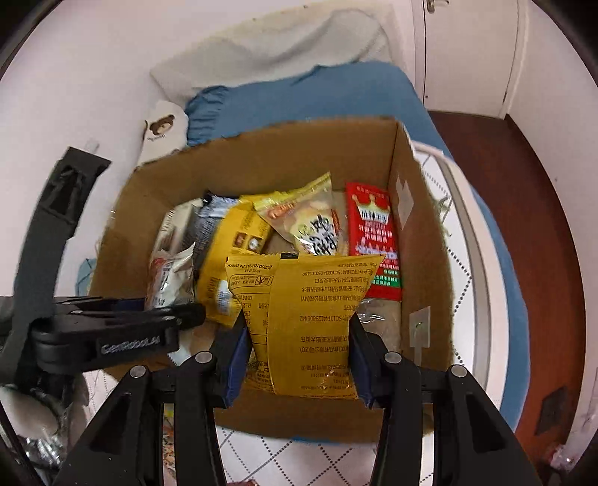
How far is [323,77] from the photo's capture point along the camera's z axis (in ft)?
3.202

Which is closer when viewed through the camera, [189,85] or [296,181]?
[296,181]

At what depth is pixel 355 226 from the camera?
0.227 metres

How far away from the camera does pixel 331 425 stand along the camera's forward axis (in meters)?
0.109

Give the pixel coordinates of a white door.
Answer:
(467, 56)

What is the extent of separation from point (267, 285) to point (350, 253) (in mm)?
125

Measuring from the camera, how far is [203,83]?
1.120 metres

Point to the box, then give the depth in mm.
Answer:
[422,262], 160 mm

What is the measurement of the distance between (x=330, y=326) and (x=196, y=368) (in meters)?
0.058

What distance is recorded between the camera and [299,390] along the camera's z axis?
9.8cm

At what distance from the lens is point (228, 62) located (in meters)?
1.009

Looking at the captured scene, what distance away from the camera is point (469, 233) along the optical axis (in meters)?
0.214

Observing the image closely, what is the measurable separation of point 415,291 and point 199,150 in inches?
10.32

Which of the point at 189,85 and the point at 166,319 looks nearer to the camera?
the point at 166,319

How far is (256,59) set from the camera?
99.7cm

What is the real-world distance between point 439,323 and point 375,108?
0.977 metres

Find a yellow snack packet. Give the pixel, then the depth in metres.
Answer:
(307, 325), 0.099 metres

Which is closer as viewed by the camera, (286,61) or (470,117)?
(286,61)

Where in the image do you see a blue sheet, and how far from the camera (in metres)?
[318,101], 0.904 metres

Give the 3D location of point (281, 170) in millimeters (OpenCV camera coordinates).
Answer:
(-18, -95, 253)

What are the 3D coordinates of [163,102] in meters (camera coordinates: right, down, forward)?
(-0.839, -0.942, 1.024)
